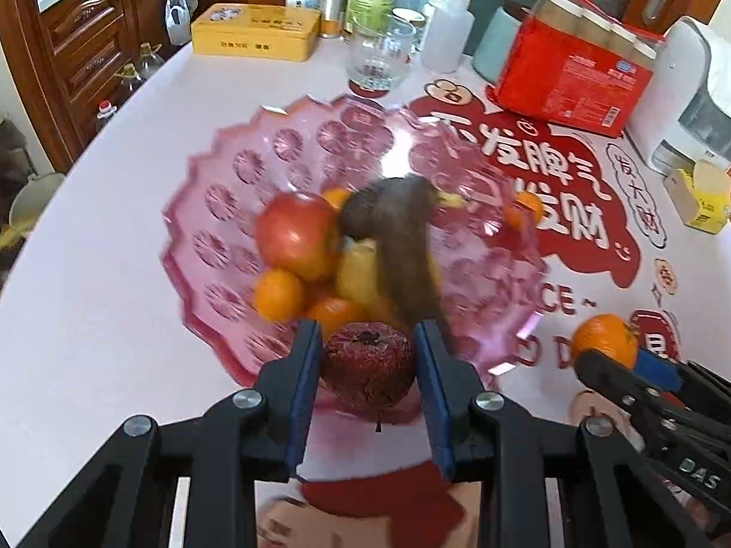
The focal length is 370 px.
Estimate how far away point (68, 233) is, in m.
0.271
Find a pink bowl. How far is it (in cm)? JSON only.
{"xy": [221, 216], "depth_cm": 26.3}
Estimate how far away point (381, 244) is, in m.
0.217
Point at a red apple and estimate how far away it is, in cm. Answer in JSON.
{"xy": [368, 363], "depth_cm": 10.6}
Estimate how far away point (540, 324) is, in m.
0.305
